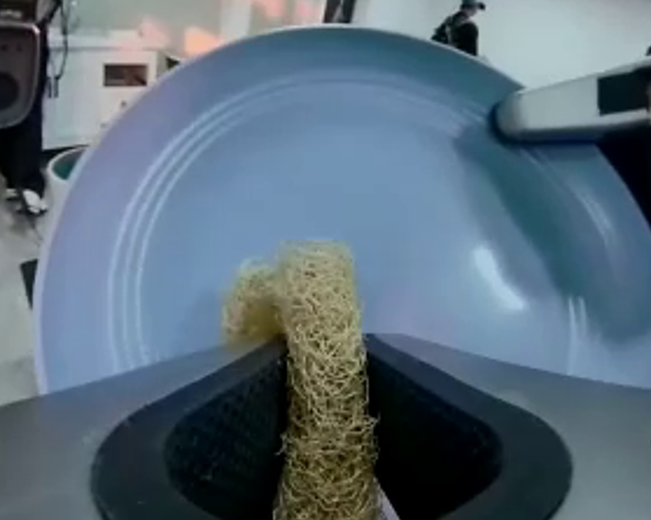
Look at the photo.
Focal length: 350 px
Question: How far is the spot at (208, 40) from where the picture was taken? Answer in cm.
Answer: 253.2 centimetres

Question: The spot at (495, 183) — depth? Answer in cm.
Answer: 17.4 centimetres

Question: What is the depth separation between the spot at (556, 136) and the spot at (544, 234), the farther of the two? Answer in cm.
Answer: 2.3 centimetres

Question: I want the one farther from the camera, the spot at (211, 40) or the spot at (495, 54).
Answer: The spot at (495, 54)

